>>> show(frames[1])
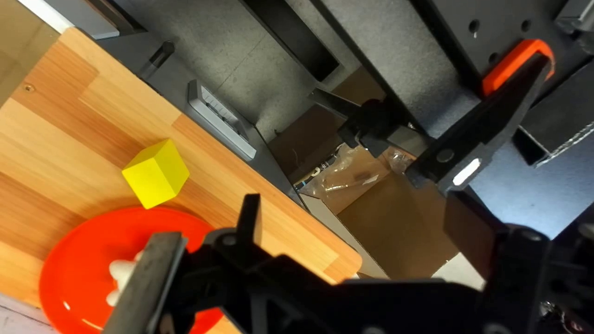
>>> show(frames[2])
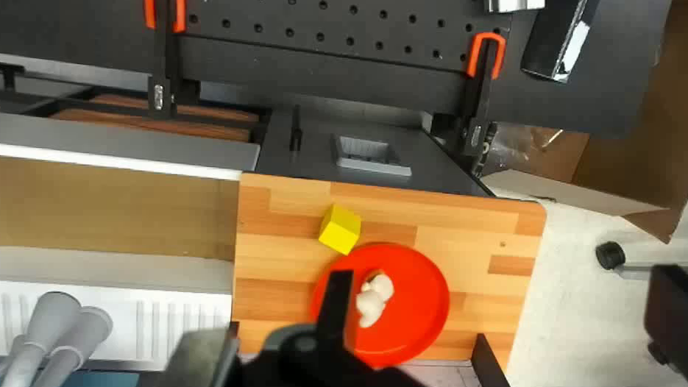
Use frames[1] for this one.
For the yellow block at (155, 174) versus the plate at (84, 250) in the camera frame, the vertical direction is up.
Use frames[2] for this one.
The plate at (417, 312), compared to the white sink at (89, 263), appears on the right side in the image.
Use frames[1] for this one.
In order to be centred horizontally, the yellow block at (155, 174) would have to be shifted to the right.
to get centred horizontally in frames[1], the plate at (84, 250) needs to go right.
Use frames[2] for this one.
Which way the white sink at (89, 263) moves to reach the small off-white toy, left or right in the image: right.
